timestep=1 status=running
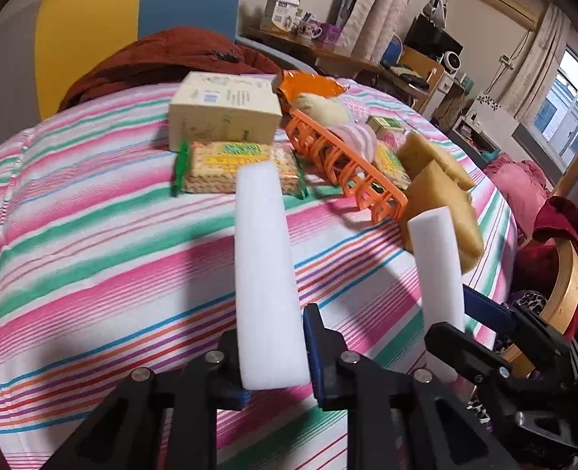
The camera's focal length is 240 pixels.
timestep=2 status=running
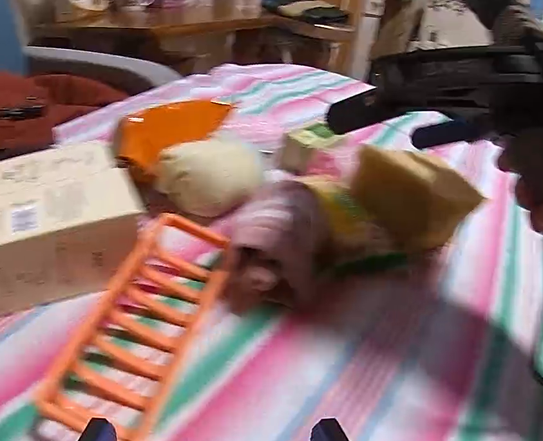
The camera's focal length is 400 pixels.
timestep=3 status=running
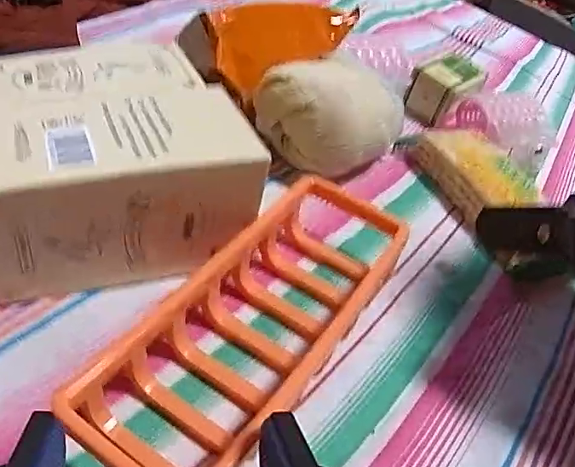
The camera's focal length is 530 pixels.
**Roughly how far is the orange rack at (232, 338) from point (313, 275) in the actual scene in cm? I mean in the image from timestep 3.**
4.7 cm

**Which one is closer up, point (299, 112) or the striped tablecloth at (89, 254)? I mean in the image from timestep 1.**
the striped tablecloth at (89, 254)

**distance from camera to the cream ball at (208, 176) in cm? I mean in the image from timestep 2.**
26.2 cm

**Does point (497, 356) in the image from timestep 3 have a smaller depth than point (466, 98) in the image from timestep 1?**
yes

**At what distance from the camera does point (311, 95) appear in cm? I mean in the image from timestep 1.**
25.7 cm

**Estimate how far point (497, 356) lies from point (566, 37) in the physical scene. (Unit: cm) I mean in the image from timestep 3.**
250.9 cm

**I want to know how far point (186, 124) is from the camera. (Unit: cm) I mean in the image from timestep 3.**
17.7 cm

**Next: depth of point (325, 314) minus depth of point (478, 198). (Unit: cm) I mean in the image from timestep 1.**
-21.2 cm

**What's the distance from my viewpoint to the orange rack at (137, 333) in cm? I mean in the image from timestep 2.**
18.8 cm

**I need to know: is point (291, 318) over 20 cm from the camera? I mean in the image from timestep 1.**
no

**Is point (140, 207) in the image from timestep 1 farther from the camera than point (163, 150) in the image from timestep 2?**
no

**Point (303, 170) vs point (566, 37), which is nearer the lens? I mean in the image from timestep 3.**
point (303, 170)

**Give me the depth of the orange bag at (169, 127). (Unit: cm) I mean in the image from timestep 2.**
28.8 cm

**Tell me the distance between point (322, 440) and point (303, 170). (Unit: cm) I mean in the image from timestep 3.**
14.0 cm

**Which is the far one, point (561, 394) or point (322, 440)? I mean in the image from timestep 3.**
point (561, 394)

